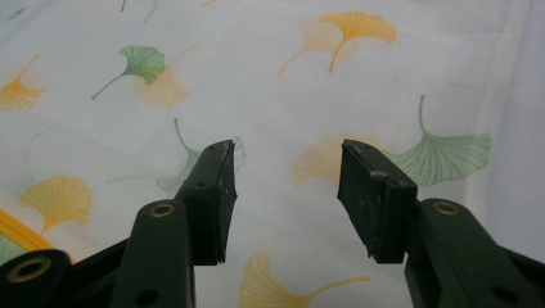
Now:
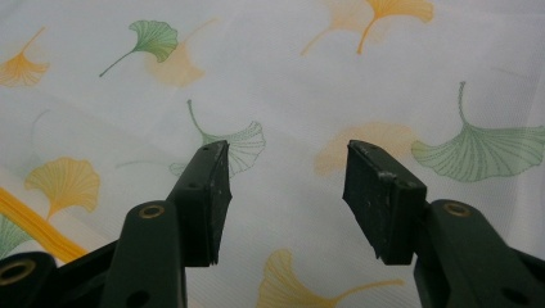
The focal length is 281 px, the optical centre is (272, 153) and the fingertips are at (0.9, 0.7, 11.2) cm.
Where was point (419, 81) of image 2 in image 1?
[384, 96]
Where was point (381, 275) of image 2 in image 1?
[349, 273]
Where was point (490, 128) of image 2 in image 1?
[445, 137]
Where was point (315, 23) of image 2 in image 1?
[291, 45]
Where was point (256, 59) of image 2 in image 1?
[237, 80]
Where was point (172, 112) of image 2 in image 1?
[160, 130]
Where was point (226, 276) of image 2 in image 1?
[210, 280]
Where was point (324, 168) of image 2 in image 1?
[300, 179]
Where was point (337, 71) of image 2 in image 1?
[311, 88]
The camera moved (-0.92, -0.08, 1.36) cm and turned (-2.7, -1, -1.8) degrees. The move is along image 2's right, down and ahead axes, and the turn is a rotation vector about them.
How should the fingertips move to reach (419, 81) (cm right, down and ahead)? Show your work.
Same point in image 1: (384, 96)
Lens distortion: small
Corrected for the turn = (384, 96) rotated by (2.7, 1, 1.8) degrees = (393, 85)
Shift in x = 393 − 419 = -26 px
Pixels from centre = 393 − 272 = 121 px
Depth = (focal length × move right − pixels from centre × move ahead) ÷ shift = (281 × (-0.92) − 121 × 1.36) ÷ (-26) = (-258.52 − 164.56) ÷ (-26) = -423.08 ÷ (-26) = 16.3 cm
Right of the camera ≈ 8.7 cm
Down from the camera ≈ -4.2 cm
Offset = (right, down, depth) − fingertips = (8.7, -4.2, 16.3) − (0.9, 0.7, 11.2) = (7.8, -4.9, 5.1) cm
Would the fingertips close on that exact spot? no
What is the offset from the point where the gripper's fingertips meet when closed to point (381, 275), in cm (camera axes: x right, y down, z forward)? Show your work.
Same point in image 1: (349, 273)
Lens distortion: small
Corrected for the turn = (349, 273) rotated by (2.7, 1, 1.8) degrees = (349, 261)
Shift in x = 349 − 381 = -32 px
Pixels from centre = 349 − 272 = 77 px
Depth = (focal length × move right − pixels from centre × move ahead) ÷ shift = (281 × (-0.92) − 77 × 1.36) ÷ (-32) = (-258.52 − 104.72) ÷ (-32) = -363.24 ÷ (-32) = 11.4 cm
Right of the camera = (x − centre x) × depth ÷ focal length = (381 − 272) × 11.4 ÷ 281 = 4.4 cm
Down from the camera = (y − centre y) × depth ÷ focal length = (275 − 153) × 11.4 ÷ 281 = 4.9 cm
Offset = (right, down, depth) − fingertips = (4.4, 4.9, 11.4) − (0.9, 0.7, 11.2) = (3.5, 4.2, 0.2) cm
Would the fingertips close on that exact spot? no
